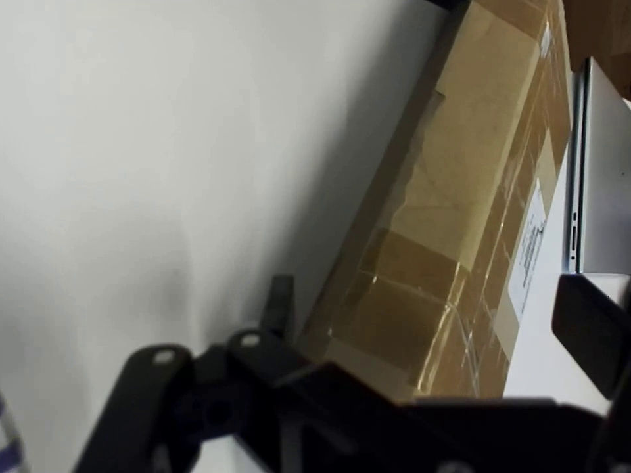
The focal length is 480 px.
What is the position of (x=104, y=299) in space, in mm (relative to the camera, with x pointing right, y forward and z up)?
(-65, 151, -20)

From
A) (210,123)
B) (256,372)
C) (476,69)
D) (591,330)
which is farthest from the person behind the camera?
(476,69)

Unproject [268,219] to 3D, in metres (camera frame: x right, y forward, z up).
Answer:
(-0.019, 0.199, 0.007)

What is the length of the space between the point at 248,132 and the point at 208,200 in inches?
1.30

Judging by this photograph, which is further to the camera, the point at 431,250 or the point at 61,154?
the point at 431,250

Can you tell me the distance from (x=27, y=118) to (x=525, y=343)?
0.423 metres

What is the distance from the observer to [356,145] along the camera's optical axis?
0.239 m

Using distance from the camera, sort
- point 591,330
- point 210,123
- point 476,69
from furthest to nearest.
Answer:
point 476,69 > point 210,123 > point 591,330

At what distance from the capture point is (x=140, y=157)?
15.8 cm

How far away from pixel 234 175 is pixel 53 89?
0.066 m

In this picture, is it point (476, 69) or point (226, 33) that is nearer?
point (226, 33)

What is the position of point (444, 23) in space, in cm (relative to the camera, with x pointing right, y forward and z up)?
(8.1, 29.9, 13.3)

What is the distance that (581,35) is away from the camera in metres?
1.630

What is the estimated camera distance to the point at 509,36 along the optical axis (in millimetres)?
229

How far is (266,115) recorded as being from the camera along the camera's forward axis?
0.641ft

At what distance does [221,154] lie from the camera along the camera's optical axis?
0.592 feet

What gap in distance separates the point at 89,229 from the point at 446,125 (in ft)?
0.481

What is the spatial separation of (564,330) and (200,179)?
0.132 m

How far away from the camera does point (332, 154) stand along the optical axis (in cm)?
22.6

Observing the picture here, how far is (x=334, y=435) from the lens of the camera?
0.268ft

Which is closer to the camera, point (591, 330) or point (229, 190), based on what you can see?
point (591, 330)

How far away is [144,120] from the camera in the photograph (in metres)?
0.158

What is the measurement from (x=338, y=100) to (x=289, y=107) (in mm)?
33
